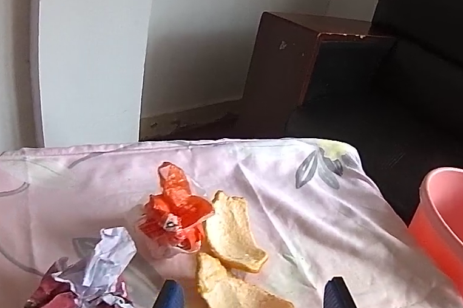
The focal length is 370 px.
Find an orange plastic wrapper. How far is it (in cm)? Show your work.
Position in the image: (173, 216)
Edge pixels: (165, 246), (189, 183)
Span in the image = sqrt((189 - 165)^2 + (246 - 183)^2) = 67 px
Physical span ≈ 4.7 cm
Depth = focal length * physical span / span in the image = 370 * 4.7 / 67 = 26.0 cm
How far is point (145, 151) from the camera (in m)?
0.356
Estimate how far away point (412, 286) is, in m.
0.305
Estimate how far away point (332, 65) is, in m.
0.907
